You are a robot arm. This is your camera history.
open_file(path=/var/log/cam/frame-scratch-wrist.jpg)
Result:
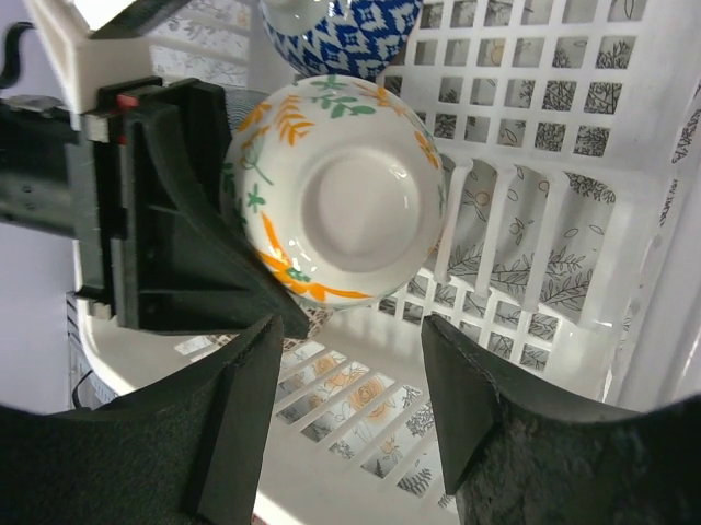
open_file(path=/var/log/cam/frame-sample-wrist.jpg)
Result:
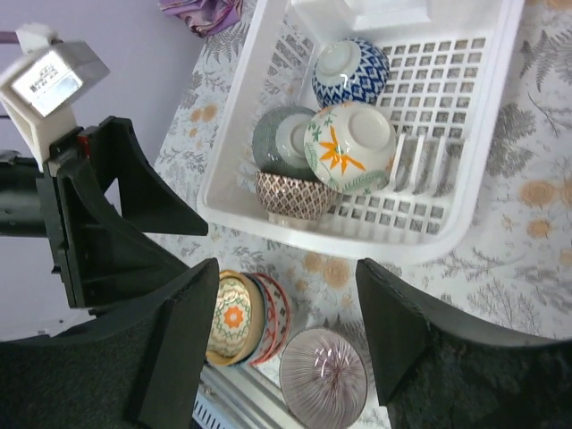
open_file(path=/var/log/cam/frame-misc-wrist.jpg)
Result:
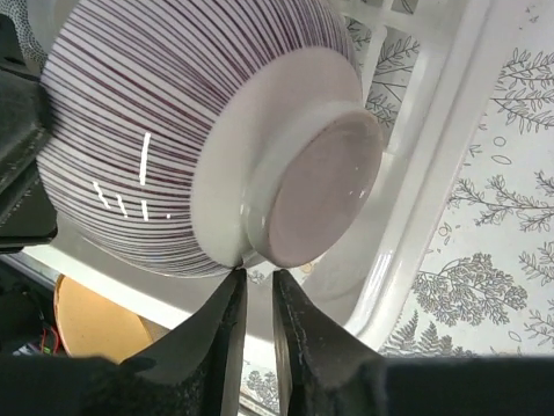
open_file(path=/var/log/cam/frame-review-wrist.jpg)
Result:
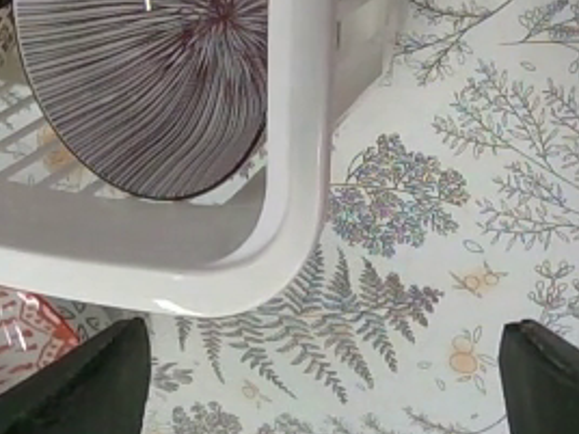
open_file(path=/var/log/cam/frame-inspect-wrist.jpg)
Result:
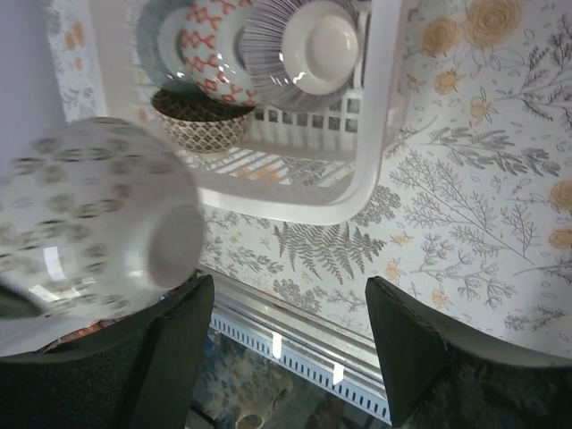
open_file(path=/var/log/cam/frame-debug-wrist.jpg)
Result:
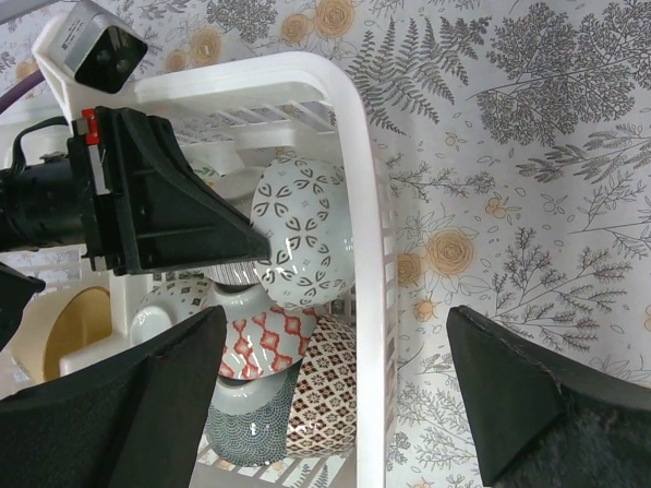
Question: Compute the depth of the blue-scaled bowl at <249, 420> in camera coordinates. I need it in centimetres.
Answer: The blue-scaled bowl at <249, 420> sits about 32.6 cm away.

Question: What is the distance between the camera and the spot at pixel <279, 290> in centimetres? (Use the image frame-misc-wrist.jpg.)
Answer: Looks like 12.3 cm.

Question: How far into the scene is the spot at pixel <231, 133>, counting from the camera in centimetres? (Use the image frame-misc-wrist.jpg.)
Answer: Maybe 11.1 cm.

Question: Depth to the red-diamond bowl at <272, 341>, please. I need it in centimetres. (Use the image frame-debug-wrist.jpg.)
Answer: Approximately 32.1 cm.

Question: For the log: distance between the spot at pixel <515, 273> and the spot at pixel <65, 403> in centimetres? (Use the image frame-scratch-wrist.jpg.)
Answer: Just about 83.7 cm.

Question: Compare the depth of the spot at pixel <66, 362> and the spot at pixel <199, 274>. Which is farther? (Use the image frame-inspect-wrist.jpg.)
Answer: The spot at pixel <199, 274>, by depth.

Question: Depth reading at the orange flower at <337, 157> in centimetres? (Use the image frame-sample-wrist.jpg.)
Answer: The orange flower at <337, 157> sits about 39.7 cm away.

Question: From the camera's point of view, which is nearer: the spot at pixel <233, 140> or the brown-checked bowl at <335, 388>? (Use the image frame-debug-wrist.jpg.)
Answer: The brown-checked bowl at <335, 388>, it seems.

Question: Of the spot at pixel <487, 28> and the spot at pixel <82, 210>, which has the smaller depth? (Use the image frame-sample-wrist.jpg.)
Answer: The spot at pixel <82, 210>, it seems.

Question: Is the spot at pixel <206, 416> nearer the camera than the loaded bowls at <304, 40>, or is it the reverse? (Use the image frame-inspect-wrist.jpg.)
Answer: The loaded bowls at <304, 40>, by the look of it.

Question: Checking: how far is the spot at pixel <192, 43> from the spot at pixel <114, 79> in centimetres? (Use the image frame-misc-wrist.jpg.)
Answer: Somewhere around 2.1 cm.

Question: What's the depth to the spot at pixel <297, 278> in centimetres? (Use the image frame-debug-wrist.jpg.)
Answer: The camera is 28.4 cm from the spot at pixel <297, 278>.

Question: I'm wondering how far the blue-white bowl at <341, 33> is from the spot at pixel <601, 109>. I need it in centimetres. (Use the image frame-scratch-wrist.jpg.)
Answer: Somewhere around 14.2 cm.

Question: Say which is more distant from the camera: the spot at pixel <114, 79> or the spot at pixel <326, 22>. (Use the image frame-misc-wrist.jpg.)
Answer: The spot at pixel <326, 22> is more distant.

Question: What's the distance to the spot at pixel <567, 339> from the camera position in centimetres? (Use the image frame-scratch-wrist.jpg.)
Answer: Around 24.1 cm.

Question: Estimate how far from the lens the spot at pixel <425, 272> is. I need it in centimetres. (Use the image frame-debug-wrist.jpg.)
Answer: I'd estimate 37.2 cm.

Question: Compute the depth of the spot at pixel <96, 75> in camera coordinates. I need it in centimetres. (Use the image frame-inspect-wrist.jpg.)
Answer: It's roughly 35.7 cm from the lens.

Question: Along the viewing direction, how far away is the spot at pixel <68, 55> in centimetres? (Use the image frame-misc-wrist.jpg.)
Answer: Somewhere near 10.9 cm.

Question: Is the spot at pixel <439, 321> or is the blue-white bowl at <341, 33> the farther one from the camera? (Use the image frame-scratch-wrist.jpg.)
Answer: That would be the blue-white bowl at <341, 33>.

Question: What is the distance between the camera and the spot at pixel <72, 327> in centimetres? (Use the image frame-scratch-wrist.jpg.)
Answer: Depth: 70.1 cm.

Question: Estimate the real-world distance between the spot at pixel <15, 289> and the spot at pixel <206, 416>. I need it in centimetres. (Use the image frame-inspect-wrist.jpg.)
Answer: Around 76.5 cm.

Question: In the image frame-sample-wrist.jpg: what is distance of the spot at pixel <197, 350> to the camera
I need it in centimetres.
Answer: Around 11.7 cm.

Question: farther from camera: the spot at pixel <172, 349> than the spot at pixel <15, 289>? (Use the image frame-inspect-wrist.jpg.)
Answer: no

